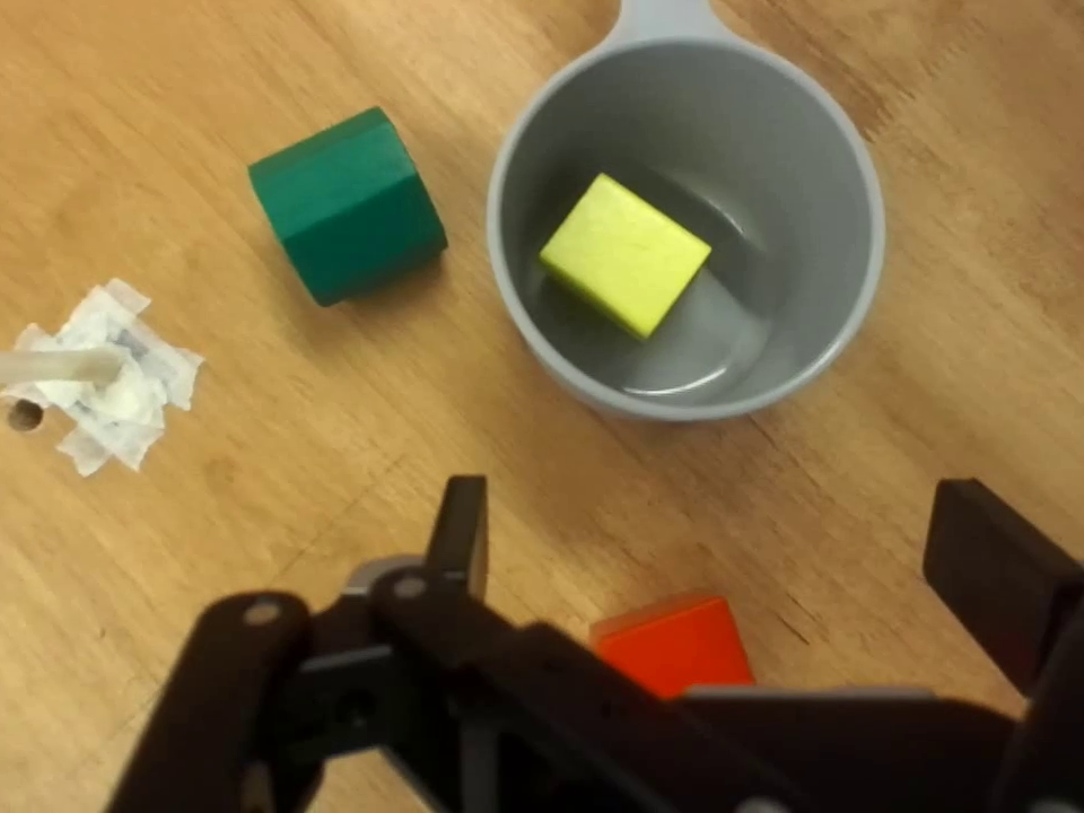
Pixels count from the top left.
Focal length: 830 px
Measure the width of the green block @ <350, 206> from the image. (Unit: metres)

approximately 0.036 m

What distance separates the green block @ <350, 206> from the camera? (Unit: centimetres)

approximately 19.6 cm

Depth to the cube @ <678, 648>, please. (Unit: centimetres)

approximately 19.1 cm

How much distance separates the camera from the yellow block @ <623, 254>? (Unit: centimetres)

approximately 20.2 cm

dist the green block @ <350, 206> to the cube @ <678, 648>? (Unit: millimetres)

approximately 129 mm

